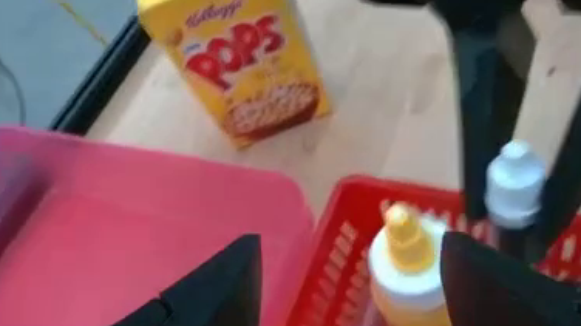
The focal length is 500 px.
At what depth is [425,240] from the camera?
14.4 cm

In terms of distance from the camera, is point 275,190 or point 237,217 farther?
point 237,217

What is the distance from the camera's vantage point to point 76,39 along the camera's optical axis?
2.250 meters

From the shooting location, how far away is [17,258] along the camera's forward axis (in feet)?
1.148

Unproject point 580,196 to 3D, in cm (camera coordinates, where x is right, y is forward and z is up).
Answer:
(7.8, 13.2, -0.9)

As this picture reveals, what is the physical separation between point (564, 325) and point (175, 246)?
27.0cm

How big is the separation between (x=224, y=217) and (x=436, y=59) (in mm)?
171

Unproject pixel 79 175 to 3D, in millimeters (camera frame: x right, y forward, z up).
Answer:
(-143, 343, -8)

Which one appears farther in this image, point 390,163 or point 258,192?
point 390,163

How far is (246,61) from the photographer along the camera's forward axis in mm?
285

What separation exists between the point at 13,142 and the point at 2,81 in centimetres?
222.7

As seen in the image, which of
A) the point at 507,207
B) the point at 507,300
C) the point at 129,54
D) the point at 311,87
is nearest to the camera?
the point at 507,300

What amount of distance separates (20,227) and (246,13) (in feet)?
0.773

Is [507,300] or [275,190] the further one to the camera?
[275,190]

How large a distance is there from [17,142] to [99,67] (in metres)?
0.115

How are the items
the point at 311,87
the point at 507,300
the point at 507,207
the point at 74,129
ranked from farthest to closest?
the point at 74,129 → the point at 311,87 → the point at 507,207 → the point at 507,300

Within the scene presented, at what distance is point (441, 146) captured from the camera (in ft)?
0.943

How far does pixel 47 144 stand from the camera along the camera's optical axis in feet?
1.053

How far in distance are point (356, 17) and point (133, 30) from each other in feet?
0.661

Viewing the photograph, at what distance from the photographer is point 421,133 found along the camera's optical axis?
298 mm

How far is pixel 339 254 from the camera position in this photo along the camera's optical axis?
0.731 feet

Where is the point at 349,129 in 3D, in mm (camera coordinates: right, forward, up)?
(38, 318, 22)

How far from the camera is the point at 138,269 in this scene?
12.22 inches
